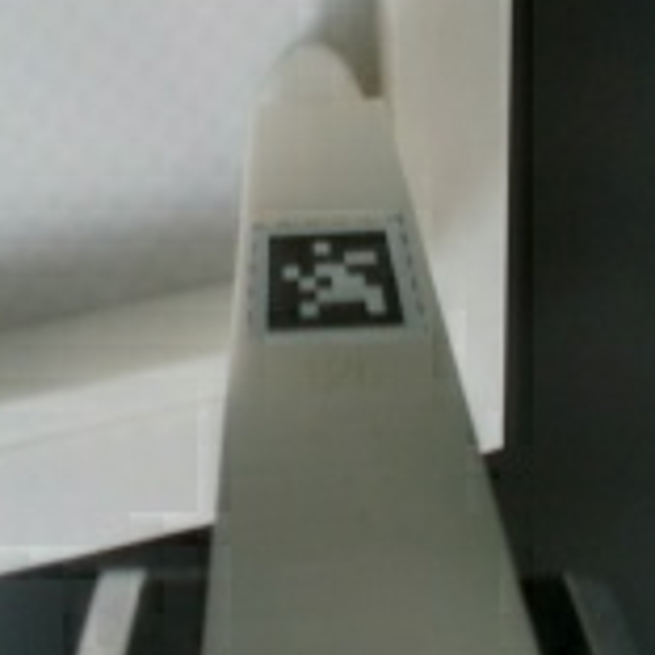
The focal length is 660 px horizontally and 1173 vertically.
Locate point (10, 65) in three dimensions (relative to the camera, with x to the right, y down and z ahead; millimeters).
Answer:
(-82, -38, 168)

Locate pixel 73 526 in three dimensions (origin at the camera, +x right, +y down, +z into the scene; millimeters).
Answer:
(-66, 29, 172)

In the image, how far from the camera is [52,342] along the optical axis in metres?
0.178

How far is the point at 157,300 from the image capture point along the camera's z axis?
0.607ft

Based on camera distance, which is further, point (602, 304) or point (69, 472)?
point (602, 304)

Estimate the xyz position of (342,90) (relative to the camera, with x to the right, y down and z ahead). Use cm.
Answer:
(0.4, -3.5, 17.1)

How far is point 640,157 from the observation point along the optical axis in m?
0.193

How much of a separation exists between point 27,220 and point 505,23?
0.418 feet

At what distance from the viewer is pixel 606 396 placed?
21.2cm

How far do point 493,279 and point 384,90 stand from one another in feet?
0.126

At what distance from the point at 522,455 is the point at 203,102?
0.384 feet

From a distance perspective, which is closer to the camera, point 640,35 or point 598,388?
point 640,35

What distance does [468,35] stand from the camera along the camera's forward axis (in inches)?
5.99

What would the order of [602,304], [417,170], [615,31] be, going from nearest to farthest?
[417,170]
[615,31]
[602,304]

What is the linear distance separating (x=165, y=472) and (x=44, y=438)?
3.0 cm

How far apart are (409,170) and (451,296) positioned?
0.074 feet

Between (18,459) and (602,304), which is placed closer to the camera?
(18,459)

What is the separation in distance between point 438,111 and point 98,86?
0.289 feet

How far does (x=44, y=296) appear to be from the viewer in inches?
7.23

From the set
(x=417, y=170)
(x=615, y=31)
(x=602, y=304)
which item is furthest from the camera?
(x=602, y=304)

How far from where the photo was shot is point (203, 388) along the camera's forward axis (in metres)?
0.167

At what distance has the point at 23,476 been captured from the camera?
16.8 centimetres

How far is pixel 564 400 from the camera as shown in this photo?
0.211 m
